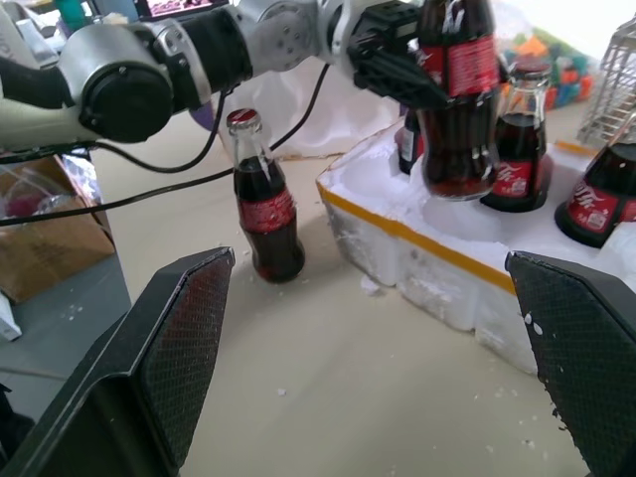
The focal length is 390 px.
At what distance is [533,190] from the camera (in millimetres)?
331

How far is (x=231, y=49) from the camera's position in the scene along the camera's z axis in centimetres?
29.4

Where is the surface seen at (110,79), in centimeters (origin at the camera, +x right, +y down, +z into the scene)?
(-12.8, -10.1, 24.6)

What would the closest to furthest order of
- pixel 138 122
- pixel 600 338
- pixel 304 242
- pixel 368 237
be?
pixel 600 338
pixel 138 122
pixel 368 237
pixel 304 242

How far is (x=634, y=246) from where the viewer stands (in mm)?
275

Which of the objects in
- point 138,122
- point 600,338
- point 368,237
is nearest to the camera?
point 600,338

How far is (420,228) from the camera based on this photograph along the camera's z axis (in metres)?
0.294

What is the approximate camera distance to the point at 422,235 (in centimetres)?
28.8

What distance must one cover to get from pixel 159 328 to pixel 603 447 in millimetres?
78

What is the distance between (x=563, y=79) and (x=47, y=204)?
1.619 m

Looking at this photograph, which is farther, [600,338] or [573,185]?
[573,185]

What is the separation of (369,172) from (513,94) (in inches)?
5.69

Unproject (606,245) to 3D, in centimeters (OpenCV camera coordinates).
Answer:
(21.0, 0.6, 27.7)

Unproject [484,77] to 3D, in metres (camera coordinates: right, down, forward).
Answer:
(0.105, -0.099, 0.239)

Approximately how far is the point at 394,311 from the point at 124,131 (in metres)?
0.269

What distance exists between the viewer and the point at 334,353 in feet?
1.140

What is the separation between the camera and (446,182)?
28.7cm

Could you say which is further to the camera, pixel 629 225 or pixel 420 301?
pixel 420 301

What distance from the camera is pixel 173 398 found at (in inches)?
2.57

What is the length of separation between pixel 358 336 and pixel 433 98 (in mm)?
211

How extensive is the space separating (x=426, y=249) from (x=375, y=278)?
103 millimetres

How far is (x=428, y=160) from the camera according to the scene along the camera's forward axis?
0.287 metres
